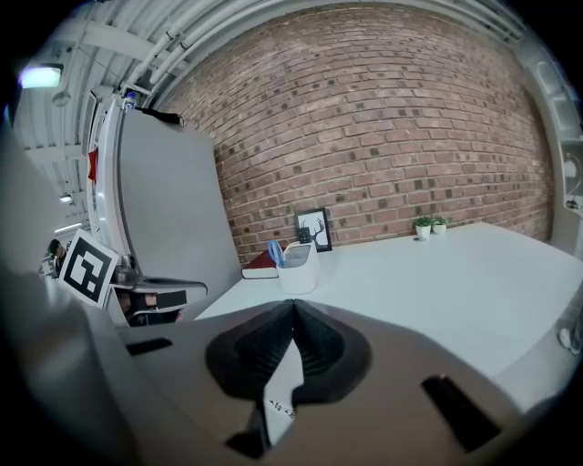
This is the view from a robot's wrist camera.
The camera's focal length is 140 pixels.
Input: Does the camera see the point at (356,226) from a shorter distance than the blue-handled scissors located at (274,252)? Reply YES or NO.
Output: NO
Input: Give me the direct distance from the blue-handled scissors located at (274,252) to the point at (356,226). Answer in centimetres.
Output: Estimated: 43.5 centimetres.
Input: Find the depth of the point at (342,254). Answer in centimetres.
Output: 56.2 centimetres from the camera.
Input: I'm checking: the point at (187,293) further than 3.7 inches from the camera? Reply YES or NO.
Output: YES
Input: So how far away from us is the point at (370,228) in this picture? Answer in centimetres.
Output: Estimated at 60.9 centimetres.
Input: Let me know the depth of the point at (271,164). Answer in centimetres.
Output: It's 66.5 centimetres away.
